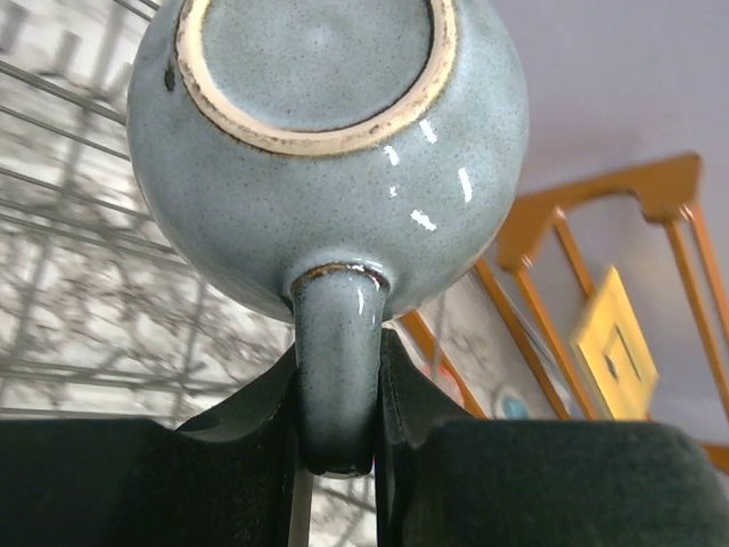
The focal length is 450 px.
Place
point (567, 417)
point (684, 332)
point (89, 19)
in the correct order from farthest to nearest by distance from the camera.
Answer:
point (567, 417), point (684, 332), point (89, 19)

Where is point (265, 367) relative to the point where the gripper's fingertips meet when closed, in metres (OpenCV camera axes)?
(-0.091, 0.066, 0.278)

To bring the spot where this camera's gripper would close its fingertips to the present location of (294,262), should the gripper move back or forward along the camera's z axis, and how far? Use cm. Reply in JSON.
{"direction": "back", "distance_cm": 5.7}

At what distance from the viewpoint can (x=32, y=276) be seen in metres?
0.311

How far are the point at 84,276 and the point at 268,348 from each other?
0.167 metres

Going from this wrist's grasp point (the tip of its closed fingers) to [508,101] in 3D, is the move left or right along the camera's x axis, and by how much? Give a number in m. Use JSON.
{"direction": "right", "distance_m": 0.039}

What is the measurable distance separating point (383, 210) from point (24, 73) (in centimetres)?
36.6

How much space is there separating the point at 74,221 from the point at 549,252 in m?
0.506

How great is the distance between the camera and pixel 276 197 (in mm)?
87

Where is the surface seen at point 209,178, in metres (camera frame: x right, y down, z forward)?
(-0.032, -0.021, 0.090)

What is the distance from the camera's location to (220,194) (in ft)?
0.296

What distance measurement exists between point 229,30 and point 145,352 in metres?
0.325

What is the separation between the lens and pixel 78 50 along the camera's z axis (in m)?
0.344

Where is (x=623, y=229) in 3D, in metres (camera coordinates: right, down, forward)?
(0.317, -0.062, 0.551)

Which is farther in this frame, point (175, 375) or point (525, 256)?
point (525, 256)

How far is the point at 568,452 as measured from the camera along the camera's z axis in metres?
0.032

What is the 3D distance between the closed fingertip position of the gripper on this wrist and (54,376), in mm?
276

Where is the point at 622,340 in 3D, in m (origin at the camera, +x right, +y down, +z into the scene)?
(0.346, 0.082, 0.603)

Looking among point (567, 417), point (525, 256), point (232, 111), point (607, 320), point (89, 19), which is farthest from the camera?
point (567, 417)

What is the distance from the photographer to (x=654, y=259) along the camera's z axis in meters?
0.565

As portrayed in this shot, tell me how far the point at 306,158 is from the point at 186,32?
0.035 meters

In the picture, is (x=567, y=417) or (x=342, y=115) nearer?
(x=342, y=115)

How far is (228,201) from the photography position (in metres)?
0.090

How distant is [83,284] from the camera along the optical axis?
33.2cm

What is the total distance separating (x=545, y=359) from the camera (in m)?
0.793

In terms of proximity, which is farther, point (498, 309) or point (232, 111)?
point (498, 309)

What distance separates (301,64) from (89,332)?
323 mm
